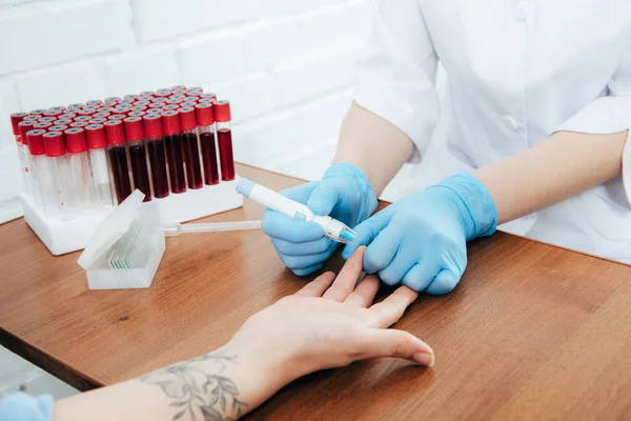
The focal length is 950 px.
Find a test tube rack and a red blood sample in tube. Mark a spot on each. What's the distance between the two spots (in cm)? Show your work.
Test tube rack: pixel (148, 211), depth: about 86.8 cm
Red blood sample in tube: pixel (157, 155), depth: about 86.0 cm
Difference in the image plane: about 5.1 cm
Depth difference = 86.8 - 86.0 = 0.8 cm
Total distance = sqrt(difference in the image plane^2 + depth difference^2) = sqrt(5.1^2 + 0.8^2) = 5.2 cm
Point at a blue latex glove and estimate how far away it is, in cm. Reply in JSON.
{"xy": [427, 235], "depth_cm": 76.8}
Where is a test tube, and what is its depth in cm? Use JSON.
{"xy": [118, 159], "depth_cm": 84.6}
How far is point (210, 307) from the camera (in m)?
0.76
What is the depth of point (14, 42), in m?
0.91
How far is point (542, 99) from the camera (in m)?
0.95
